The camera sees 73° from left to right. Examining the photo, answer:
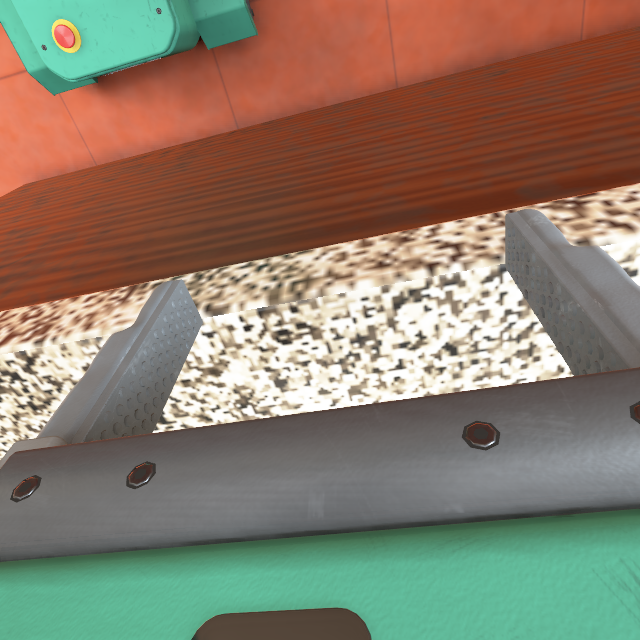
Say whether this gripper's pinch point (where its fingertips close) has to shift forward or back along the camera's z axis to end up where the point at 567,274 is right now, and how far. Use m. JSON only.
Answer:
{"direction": "back", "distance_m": 0.049}

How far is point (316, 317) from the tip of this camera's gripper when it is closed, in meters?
0.05

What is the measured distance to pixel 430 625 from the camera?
41 mm

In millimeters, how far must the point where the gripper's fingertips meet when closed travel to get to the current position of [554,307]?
70

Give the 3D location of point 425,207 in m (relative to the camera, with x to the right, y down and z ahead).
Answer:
(0.094, -0.100, 0.385)

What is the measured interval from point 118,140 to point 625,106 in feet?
3.38

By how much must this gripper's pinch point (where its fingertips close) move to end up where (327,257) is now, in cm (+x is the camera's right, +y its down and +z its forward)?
(-0.3, -1.4, 6.3)

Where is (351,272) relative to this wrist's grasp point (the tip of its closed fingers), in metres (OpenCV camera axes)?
(0.008, -0.005, 0.045)

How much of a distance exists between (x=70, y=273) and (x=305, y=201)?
267 mm

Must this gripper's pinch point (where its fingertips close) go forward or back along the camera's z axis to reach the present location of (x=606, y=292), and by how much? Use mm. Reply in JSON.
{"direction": "back", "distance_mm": 58}

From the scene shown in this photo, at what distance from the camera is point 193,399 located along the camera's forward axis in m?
0.23

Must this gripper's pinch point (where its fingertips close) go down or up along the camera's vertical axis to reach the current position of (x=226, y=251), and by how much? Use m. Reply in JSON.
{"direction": "up", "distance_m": 0.049}

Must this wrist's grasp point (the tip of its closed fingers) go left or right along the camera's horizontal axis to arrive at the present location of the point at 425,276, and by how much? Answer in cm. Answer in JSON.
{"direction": "right", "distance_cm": 3.8}

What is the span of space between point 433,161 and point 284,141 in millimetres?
365

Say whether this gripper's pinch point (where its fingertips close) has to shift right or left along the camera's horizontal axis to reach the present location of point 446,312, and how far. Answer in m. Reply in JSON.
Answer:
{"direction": "right", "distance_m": 0.049}

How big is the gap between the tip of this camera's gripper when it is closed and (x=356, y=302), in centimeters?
4.1

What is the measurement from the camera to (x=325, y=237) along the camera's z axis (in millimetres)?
384

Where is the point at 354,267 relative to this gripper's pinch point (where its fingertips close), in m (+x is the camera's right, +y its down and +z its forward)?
(0.009, -0.008, 0.048)

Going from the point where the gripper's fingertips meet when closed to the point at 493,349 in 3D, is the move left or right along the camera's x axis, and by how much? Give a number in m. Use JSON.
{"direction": "right", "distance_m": 0.074}

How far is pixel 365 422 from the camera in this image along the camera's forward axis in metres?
0.06
